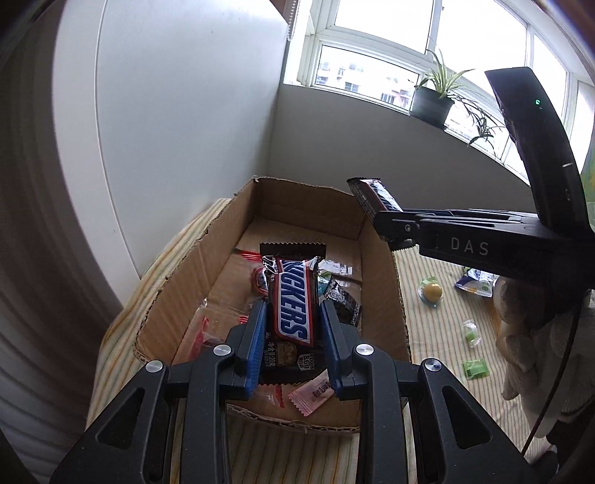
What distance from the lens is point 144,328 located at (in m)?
0.111

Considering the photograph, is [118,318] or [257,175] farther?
[257,175]

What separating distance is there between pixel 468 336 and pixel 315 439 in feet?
0.716

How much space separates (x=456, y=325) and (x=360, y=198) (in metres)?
0.207

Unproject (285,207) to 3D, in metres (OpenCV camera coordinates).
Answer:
(-0.011, -0.054, 0.305)

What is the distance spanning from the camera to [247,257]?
252 millimetres

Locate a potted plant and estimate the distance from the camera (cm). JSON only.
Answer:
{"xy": [431, 104], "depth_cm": 52.1}

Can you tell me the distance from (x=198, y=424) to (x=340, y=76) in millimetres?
1544

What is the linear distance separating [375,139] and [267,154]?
0.342m

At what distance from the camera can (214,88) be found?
0.777ft

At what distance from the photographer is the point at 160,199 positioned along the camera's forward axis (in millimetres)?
207

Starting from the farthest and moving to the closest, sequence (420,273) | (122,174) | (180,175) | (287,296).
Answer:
(420,273) → (180,175) → (122,174) → (287,296)

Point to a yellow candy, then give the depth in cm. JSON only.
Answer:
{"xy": [431, 292], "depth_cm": 24.4}

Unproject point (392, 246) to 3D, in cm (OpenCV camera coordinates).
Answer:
(7.6, -0.1, 16.5)

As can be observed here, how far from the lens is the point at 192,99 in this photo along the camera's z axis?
0.660ft

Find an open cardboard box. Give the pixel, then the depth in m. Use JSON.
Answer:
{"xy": [394, 283], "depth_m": 0.180}

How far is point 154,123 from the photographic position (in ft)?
0.514

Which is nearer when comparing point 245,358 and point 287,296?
point 245,358

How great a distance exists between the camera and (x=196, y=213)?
30.6 cm

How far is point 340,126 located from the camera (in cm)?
61.8
